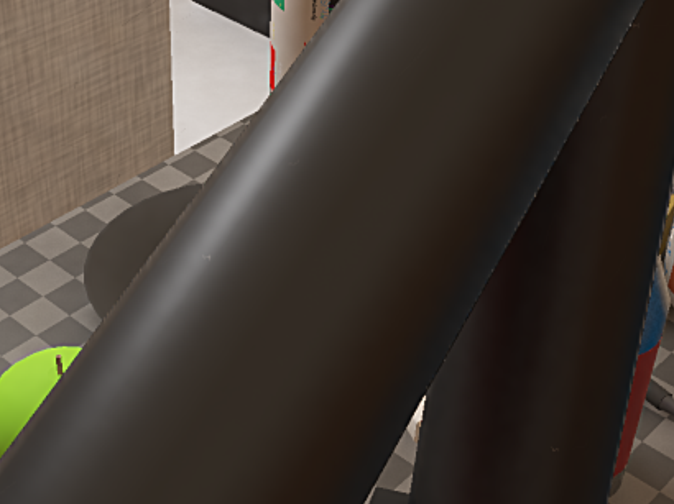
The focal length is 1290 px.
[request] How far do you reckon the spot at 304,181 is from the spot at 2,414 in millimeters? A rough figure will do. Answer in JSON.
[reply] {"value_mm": 350}
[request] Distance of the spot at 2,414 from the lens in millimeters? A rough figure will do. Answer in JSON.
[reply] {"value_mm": 551}
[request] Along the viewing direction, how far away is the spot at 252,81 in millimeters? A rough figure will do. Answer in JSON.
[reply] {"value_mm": 2070}
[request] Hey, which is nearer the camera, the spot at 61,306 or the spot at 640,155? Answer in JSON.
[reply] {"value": "spot at 640,155"}
